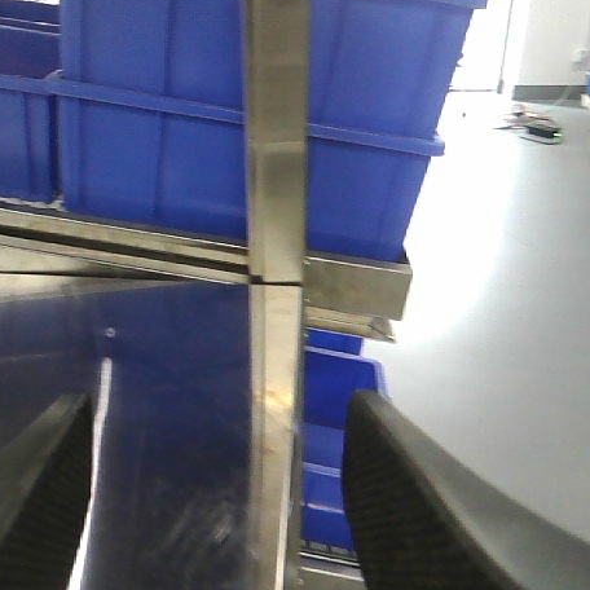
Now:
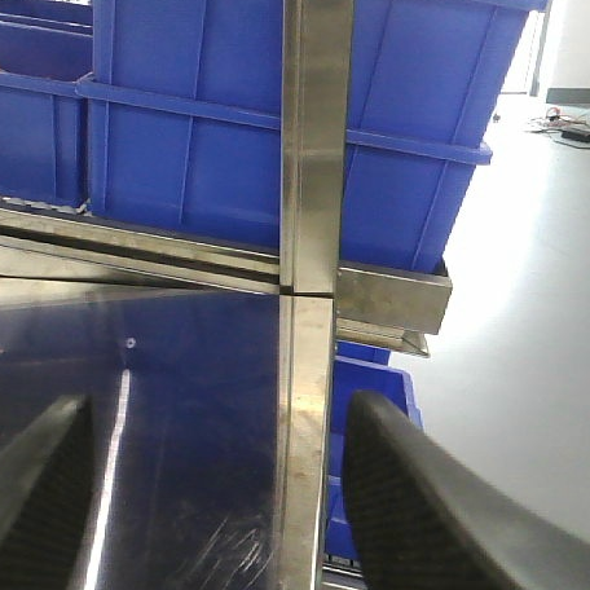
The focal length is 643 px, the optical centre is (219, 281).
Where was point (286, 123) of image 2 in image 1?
[250, 118]
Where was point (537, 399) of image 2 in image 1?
[503, 385]
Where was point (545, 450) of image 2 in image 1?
[511, 434]
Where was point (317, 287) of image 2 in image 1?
[285, 276]
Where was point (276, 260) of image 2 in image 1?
[245, 251]
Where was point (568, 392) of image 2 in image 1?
[533, 378]
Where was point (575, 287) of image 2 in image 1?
[539, 277]
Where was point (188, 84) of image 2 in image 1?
[155, 81]
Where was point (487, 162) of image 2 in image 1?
[440, 153]
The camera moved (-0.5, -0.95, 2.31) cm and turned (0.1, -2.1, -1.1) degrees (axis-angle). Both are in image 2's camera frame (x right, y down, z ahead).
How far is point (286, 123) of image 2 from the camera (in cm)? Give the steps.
In image 1: (250, 118)
Lens distortion: small
Without the rotation = (250, 118) rotated by (-0.1, 2.1, 1.1) degrees = (277, 120)
Shift in x = 277 - 286 = -9 px, too small to triangulate
Depth ≈ 64.3 cm
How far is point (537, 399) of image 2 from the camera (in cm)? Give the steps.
In image 1: (503, 385)
Lens distortion: small
Without the rotation = (503, 385) rotated by (-0.1, 2.1, 1.1) degrees = (530, 394)
Shift in x = 530 - 537 = -7 px, too small to triangulate
Depth ≈ 181.9 cm
